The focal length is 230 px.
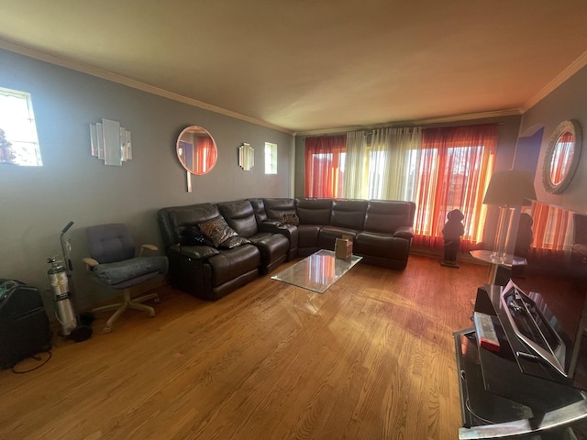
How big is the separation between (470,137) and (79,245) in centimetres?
517

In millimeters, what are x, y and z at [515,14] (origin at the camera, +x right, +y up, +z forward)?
(1290, 1200, 1358)

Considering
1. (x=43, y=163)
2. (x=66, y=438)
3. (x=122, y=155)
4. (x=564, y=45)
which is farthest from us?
(x=122, y=155)

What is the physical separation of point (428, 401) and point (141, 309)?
2.45 meters

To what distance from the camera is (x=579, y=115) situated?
1877 mm

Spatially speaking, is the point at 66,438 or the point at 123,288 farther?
the point at 123,288

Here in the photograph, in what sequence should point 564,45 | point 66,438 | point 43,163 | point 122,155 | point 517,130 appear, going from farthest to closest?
point 517,130 → point 122,155 → point 43,163 → point 564,45 → point 66,438

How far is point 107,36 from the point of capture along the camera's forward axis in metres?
1.65

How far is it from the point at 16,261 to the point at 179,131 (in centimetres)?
201

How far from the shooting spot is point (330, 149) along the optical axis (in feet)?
15.7

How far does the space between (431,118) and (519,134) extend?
3.80ft

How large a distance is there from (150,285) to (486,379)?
3167 millimetres

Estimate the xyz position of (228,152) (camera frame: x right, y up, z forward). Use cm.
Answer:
(-103, 108, 372)

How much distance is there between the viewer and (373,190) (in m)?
4.43

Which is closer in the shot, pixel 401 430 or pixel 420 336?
pixel 401 430

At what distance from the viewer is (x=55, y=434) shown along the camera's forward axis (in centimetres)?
121

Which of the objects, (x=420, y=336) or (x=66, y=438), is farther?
(x=420, y=336)

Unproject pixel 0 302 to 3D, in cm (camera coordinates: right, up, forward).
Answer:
(-196, -55, 156)

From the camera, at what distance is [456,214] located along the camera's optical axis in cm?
358

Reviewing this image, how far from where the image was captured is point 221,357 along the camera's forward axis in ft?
5.73

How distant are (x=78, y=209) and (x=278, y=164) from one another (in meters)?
3.36

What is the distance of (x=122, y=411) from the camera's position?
1.34m

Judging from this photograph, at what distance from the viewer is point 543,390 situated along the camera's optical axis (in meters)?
1.16
